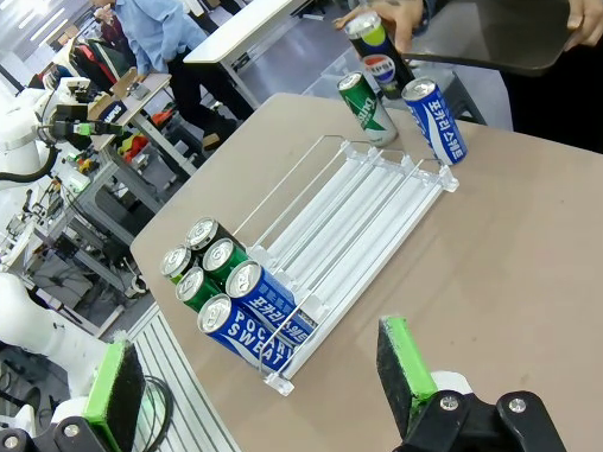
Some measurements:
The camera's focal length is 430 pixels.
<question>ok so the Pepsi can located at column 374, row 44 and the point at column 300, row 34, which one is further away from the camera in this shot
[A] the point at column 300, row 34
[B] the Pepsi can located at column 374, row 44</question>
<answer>[A]</answer>
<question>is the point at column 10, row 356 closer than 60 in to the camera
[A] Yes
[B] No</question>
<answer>[B]</answer>
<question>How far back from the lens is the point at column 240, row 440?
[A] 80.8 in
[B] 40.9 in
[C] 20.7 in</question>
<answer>[C]</answer>
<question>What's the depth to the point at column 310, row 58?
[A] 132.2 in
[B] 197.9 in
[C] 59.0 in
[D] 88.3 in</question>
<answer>[A]</answer>
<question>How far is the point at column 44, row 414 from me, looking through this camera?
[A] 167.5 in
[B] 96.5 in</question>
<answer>[B]</answer>
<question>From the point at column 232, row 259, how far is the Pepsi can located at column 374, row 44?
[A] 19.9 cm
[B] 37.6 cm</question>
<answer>[B]</answer>
